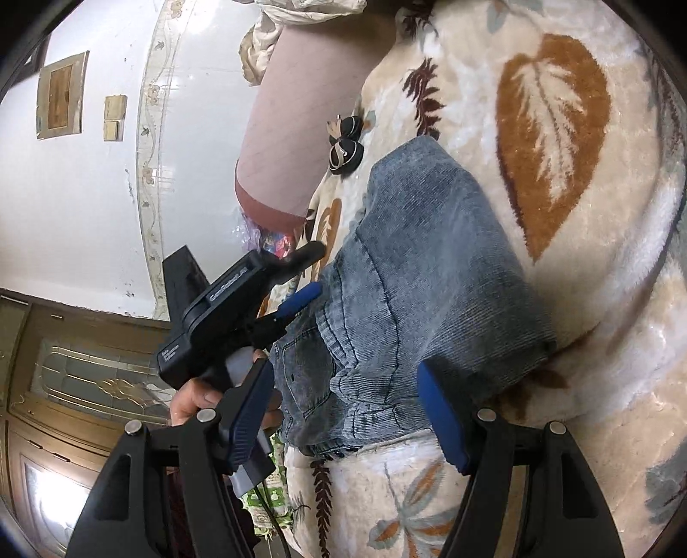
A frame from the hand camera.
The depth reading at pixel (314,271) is 464 millimetres.
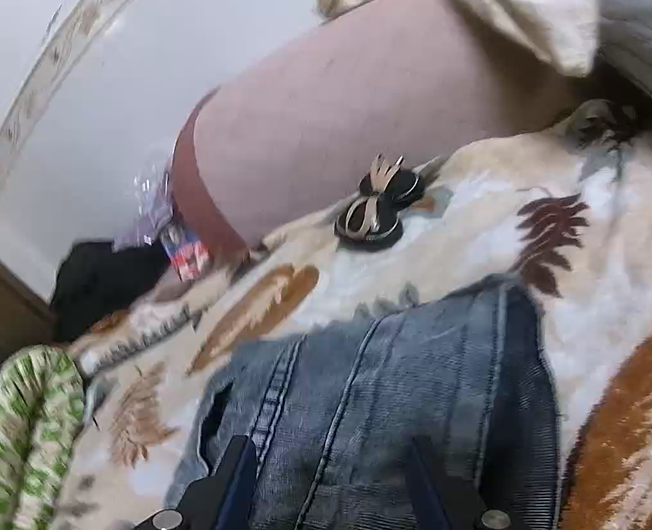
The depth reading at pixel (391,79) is 408 millimetres.
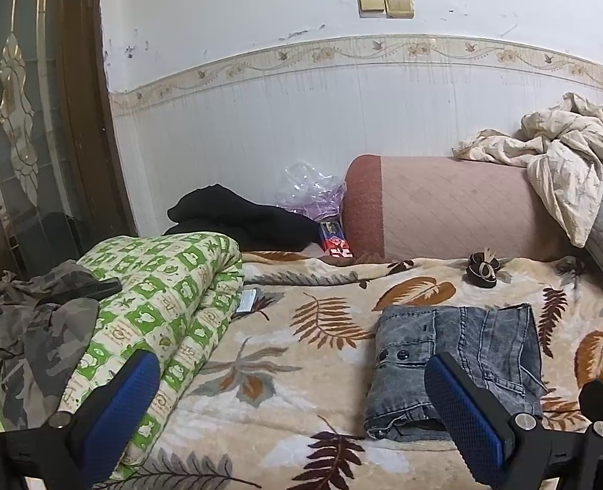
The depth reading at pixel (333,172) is 1001 millimetres.
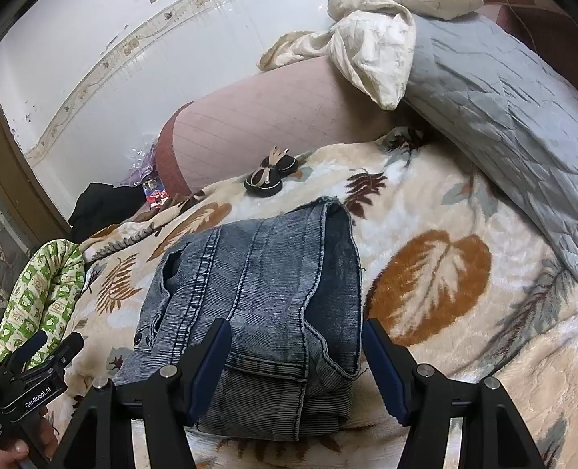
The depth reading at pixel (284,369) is 140 millimetres.
